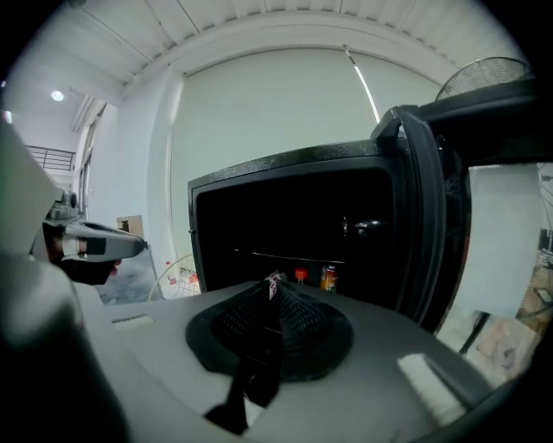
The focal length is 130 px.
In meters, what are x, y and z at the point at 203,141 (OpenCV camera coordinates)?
(-0.585, -0.629, 0.906)

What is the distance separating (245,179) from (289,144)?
78.1 centimetres

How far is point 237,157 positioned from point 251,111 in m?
0.394

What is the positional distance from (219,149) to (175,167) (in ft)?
1.548

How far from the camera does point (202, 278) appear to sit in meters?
0.273

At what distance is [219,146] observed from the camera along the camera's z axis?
35.17 inches

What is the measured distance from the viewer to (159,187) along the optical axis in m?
0.901

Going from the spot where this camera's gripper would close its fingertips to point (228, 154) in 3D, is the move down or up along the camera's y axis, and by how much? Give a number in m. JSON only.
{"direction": "up", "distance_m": 0.529}

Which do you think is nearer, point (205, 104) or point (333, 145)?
point (333, 145)

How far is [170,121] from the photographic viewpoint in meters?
0.899

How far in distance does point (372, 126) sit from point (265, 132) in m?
0.820

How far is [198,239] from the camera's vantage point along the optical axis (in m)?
0.263

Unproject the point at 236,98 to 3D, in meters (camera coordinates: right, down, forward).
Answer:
(-0.321, -0.999, 0.839)

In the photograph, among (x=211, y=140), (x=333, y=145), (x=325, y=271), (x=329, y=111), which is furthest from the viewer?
(x=211, y=140)

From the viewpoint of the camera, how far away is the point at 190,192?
0.861 ft

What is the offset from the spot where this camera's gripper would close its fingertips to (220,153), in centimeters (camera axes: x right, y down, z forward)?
(-40.5, -54.6, 79.2)

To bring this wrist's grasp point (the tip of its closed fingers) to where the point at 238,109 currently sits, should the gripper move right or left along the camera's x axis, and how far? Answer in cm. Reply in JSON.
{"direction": "left", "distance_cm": 28.7}

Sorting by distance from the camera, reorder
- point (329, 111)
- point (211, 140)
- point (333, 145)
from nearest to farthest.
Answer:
1. point (333, 145)
2. point (329, 111)
3. point (211, 140)

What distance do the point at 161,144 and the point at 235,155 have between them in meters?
0.762

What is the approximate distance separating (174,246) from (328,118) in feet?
5.463

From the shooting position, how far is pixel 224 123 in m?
0.871

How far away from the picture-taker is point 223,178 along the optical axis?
22.6cm

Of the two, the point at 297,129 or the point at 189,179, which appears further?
the point at 189,179

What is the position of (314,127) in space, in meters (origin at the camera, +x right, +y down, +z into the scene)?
(0.277, -0.641, 0.798)

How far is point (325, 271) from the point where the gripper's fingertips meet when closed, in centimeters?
36.7

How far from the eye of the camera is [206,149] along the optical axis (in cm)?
90.9

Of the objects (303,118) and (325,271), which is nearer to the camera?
(325,271)
